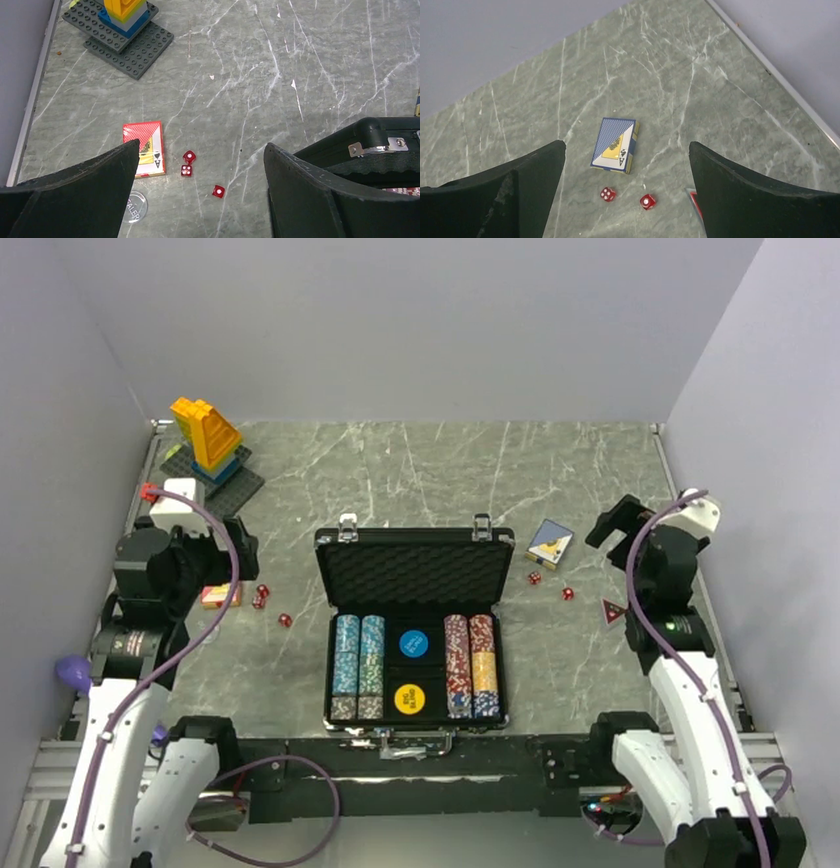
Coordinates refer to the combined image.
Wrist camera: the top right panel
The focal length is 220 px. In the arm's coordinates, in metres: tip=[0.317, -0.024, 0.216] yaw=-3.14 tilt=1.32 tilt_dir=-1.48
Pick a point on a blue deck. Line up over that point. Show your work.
Blue deck: pixel (615, 145)
Spot straight below the gripper: (676, 184)
Offset right in the picture ≈ -0.094 m
Offset up in the picture ≈ 0.065 m
Picture right, in the arm's axes = (cos(yaw), sin(yaw)) = (cos(-3.14), sin(-3.14)) = (-1.000, -0.002)
Picture up, in the arm's axes = (-sin(yaw), cos(yaw)) = (0.002, -1.000)
Move = offset right * picture right + offset up * picture up = -0.094 * (-1.000, -0.002) + 0.065 * (0.002, -1.000) = (0.094, -0.065) m
New position = tip + move = (0.317, -0.024) + (0.094, -0.065) = (0.411, -0.089) m
Length of the move = sqrt(0.094^2 + (-0.065)^2) = 0.114 m
Lined up to begin with (within 0.02 m)? 0.114 >= 0.02, so no
